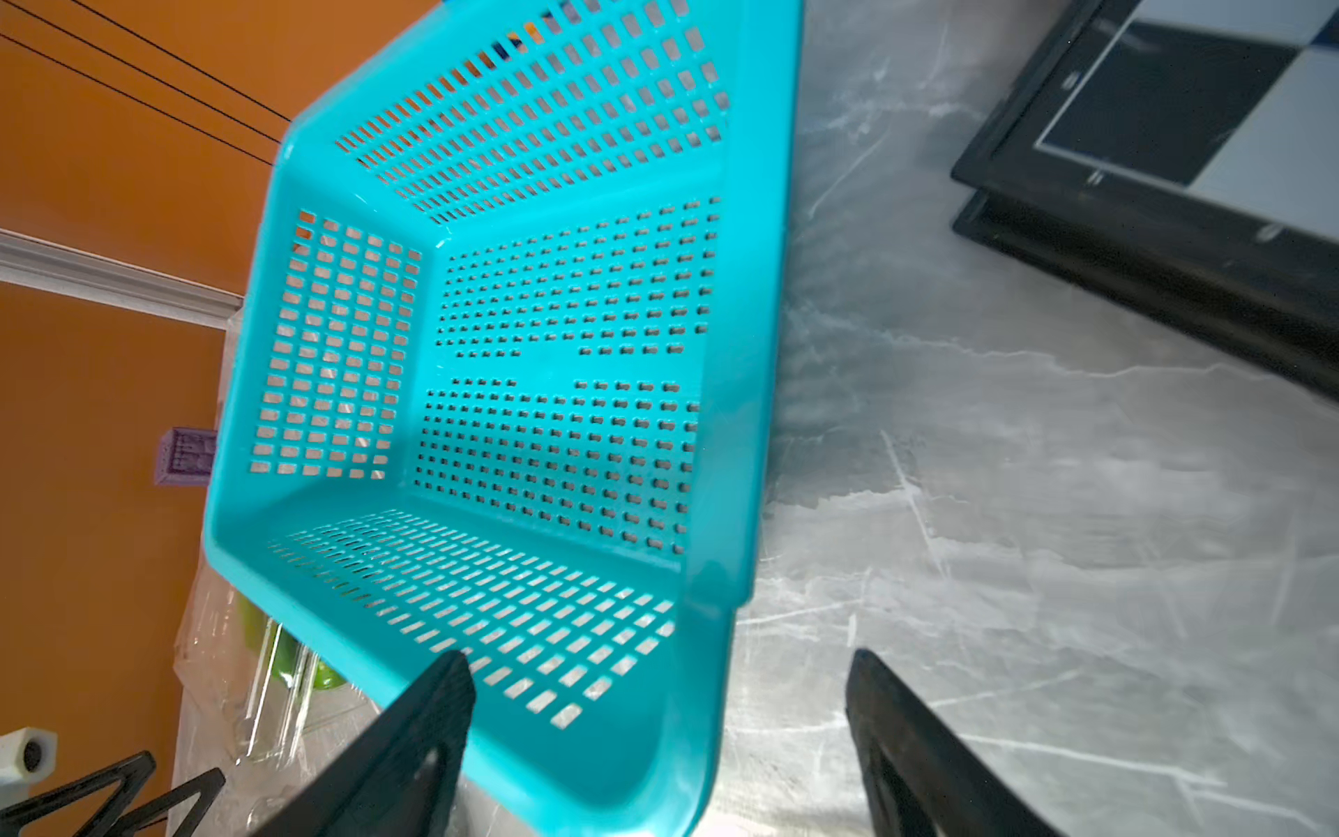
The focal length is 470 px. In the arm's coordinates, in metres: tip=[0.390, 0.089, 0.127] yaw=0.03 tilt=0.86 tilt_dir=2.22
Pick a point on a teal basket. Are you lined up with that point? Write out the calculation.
Teal basket: pixel (738, 361)
Where the gripper would land, going straight down: (687, 664)
Gap right in the picture ~ 0.015 m
Gap up in the picture ~ 0.063 m
Picture right, in the arm's axes = (cos(yaw), sin(yaw)) = (cos(0.03), sin(0.03)) = (1.000, 0.030)
Picture up, in the arm's axes = (-sin(yaw), cos(yaw)) = (-0.030, 1.000)
Move = gap right * picture right + gap up * picture up = 0.015 * (1.000, 0.030) + 0.063 * (-0.030, 1.000) = (0.013, 0.063) m
Target = tip + move = (0.390, 0.089) + (0.013, 0.063) = (0.403, 0.152) m
Distance to move = sqrt(0.013**2 + 0.063**2) = 0.064 m
Lined up (within 0.02 m)? 0.064 >= 0.02, so no
